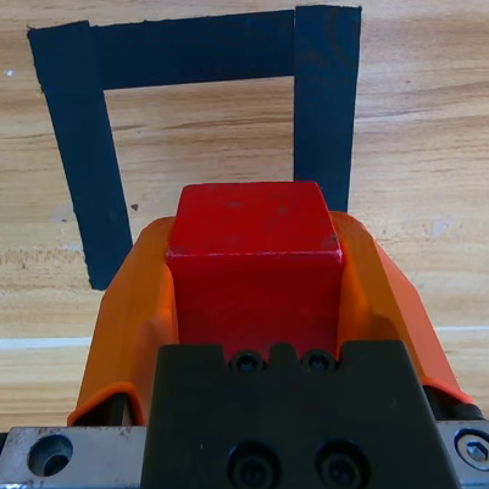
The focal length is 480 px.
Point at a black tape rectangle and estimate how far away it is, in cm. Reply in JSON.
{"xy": [326, 28], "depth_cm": 14.5}
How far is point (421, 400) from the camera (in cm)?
6.9
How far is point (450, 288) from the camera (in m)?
0.192
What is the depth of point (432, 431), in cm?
6.5
